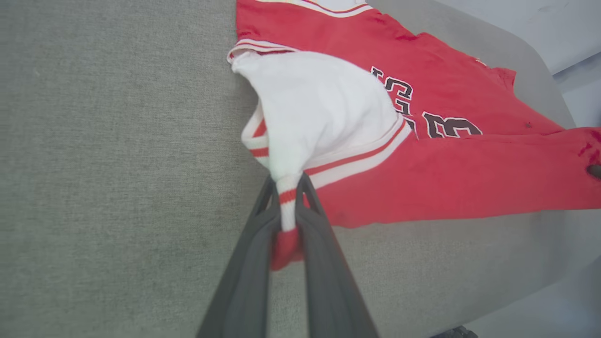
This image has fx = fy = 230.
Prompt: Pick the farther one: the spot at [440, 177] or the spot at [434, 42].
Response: the spot at [434, 42]

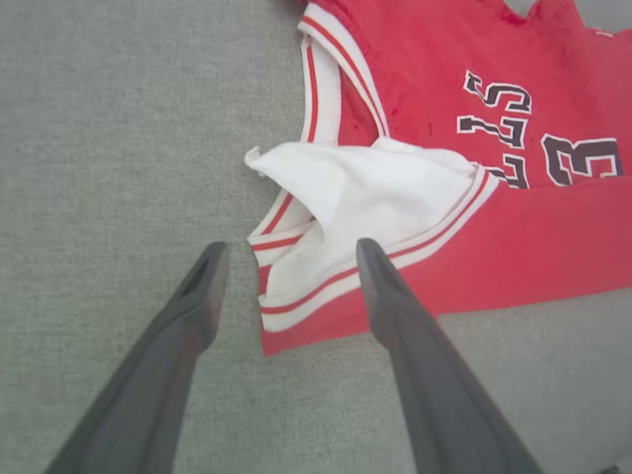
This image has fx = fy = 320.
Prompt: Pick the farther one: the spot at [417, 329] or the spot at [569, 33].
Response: the spot at [569, 33]

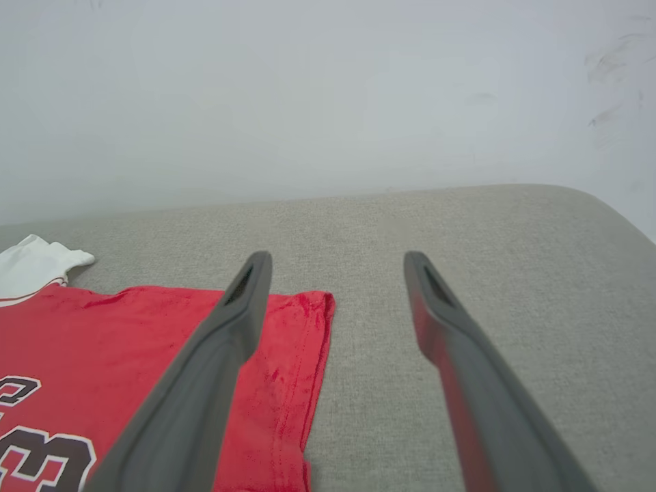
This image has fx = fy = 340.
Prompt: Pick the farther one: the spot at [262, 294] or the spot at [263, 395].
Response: the spot at [263, 395]

